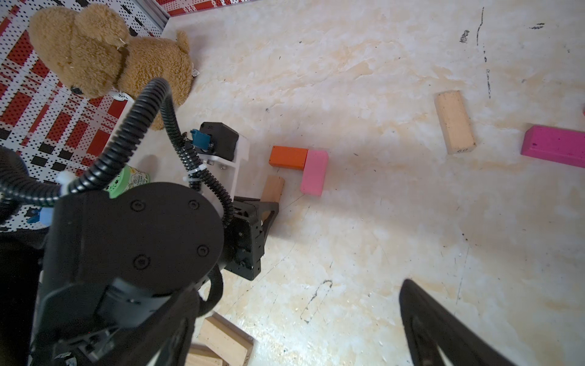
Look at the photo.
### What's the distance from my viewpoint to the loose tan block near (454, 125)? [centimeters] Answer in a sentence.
The distance from the camera to the loose tan block near (454, 125) is 24.9cm.

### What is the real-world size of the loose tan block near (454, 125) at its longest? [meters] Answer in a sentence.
Taking its longest dimension, the loose tan block near (454, 125) measures about 0.079m.

